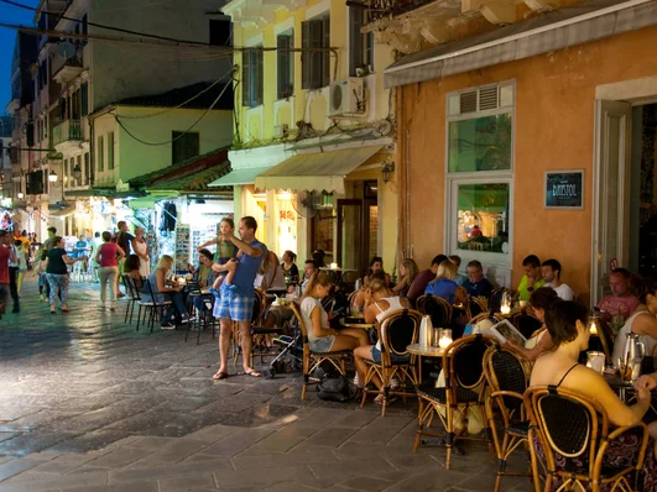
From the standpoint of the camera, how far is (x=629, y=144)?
9782 mm

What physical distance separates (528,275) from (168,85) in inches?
919

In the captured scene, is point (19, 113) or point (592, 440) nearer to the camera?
point (592, 440)

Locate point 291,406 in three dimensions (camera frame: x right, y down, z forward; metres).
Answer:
(-0.37, 1.60, 8.32)

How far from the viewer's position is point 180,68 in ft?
102

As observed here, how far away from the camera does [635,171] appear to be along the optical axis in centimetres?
1008

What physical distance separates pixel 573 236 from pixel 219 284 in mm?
4360

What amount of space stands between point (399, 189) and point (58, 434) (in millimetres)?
7690

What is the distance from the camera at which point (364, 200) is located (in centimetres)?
1610

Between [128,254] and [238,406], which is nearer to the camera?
[238,406]

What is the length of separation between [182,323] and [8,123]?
220 ft

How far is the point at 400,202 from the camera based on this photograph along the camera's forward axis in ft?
45.1

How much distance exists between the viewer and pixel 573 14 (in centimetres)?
924

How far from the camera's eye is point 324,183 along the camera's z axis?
45.7 ft

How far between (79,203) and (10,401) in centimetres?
2847

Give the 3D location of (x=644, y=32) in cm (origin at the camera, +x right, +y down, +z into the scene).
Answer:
(344, -233, 901)

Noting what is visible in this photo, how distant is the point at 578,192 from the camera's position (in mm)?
9942

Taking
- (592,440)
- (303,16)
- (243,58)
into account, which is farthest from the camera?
(243,58)

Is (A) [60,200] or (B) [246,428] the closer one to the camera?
(B) [246,428]

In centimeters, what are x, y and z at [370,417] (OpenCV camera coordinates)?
(40, 161, 783)

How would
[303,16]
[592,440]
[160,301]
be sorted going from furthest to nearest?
[303,16] > [160,301] > [592,440]

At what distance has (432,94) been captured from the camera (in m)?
12.9

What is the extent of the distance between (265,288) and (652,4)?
631 cm
